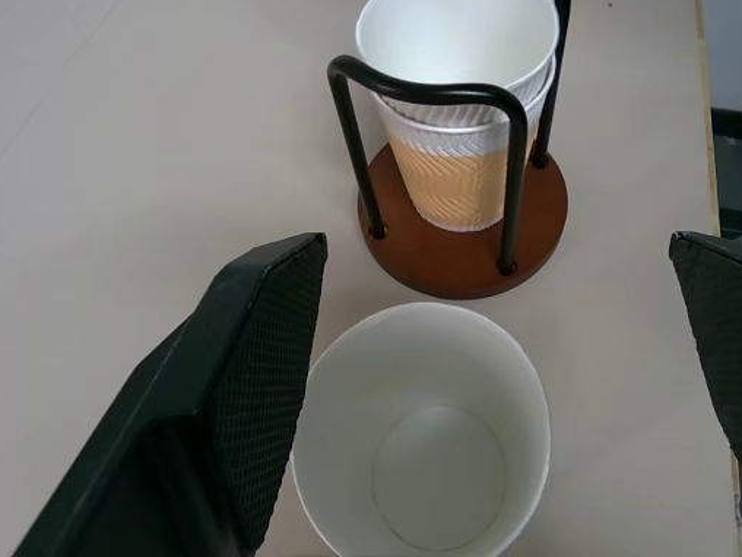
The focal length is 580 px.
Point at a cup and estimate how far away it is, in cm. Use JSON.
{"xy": [452, 22], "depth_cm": 23.4}
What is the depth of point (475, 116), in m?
0.195
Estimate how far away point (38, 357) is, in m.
0.264
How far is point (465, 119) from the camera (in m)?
0.196
